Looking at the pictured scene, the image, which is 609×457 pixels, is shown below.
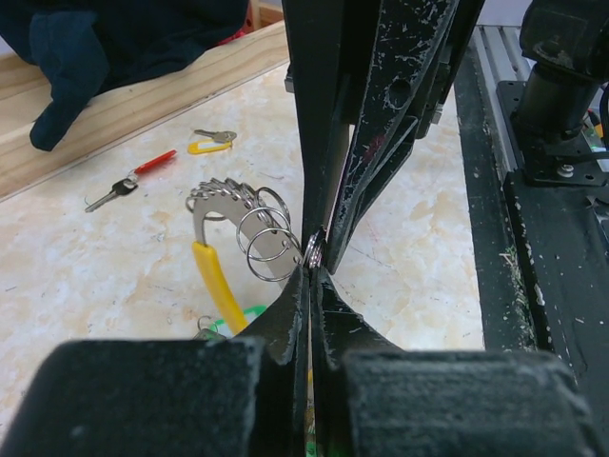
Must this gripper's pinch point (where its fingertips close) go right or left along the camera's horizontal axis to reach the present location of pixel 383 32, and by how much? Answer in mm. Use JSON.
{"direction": "right", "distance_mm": 21}

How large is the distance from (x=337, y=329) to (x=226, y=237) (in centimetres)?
24.8

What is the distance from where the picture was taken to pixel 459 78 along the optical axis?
0.527 metres

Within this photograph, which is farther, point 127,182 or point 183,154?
point 183,154

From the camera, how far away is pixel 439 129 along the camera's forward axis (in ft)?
1.380

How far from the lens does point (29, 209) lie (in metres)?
0.356

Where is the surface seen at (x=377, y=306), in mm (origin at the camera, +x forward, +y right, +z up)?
(271, 49, -56)

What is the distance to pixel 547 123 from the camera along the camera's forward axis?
373 mm

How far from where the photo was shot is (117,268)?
303 millimetres

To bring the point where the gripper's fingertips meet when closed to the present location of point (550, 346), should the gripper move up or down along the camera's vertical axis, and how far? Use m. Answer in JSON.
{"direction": "down", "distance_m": 0.059}

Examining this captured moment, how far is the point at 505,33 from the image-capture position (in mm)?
593

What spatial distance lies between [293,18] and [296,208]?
23.0 centimetres

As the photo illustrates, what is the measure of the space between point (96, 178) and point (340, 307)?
1.218 feet

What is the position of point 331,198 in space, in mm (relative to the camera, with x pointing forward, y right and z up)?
(155, 9, 13)

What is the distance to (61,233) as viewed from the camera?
13.07 inches

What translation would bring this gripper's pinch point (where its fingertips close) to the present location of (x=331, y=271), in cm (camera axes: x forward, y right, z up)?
(1.3, 0.9, 0.1)

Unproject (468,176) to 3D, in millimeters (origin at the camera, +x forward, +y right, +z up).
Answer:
(388, 167, 55)

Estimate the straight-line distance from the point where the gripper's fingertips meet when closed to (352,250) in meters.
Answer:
0.161

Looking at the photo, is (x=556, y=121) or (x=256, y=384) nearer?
(x=256, y=384)

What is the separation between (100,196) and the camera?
0.365 m

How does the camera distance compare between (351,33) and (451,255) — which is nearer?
(351,33)

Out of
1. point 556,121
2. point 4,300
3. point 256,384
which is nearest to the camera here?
point 256,384

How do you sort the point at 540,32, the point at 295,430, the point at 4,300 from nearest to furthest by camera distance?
the point at 295,430, the point at 4,300, the point at 540,32

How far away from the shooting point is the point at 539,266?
11.25 inches

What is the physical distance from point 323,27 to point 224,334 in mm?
208

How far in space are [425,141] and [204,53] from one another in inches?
11.47

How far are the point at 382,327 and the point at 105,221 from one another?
0.264 meters
